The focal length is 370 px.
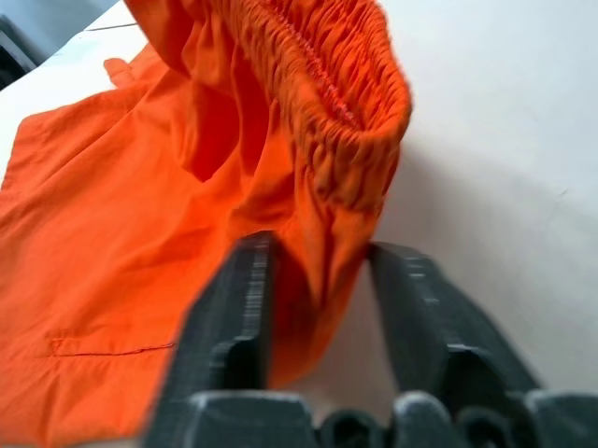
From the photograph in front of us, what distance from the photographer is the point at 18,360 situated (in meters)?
0.16

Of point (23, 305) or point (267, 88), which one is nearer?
point (267, 88)

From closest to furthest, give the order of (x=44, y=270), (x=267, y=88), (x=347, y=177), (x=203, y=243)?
1. (x=347, y=177)
2. (x=267, y=88)
3. (x=203, y=243)
4. (x=44, y=270)

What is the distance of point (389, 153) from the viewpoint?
2.84 inches

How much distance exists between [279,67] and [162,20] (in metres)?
0.10

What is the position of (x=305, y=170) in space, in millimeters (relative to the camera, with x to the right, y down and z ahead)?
(3, -12, 86)

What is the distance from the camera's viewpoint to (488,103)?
178mm

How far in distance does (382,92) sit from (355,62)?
1.4cm

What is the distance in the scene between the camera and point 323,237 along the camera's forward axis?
3.28 inches

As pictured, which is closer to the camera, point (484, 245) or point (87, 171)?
point (484, 245)

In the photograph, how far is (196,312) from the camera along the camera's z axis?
65 mm

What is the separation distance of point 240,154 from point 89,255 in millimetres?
116

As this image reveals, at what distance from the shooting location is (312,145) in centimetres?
7.7

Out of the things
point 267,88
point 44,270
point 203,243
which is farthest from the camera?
point 44,270

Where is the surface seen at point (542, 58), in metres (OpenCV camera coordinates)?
(0.124, -0.082, 0.183)

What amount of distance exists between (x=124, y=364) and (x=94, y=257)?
0.07 metres

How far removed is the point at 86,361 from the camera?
0.496ft

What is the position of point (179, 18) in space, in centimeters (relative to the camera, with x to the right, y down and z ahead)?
(-4.9, -8.7, 15.8)

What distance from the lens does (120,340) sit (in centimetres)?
15.4

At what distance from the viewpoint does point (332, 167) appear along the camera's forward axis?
7.5 cm

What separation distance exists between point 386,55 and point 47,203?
25.1cm

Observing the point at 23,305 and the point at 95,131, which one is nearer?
the point at 23,305

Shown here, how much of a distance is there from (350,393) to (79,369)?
0.11 metres
